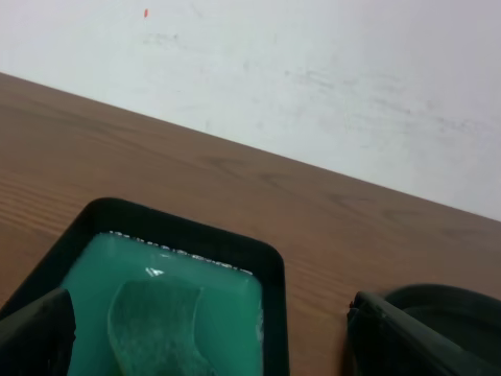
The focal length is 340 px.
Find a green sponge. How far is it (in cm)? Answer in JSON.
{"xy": [152, 308], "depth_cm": 25.9}
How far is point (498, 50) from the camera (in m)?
0.490
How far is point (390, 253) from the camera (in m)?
0.440
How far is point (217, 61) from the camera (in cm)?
55.8
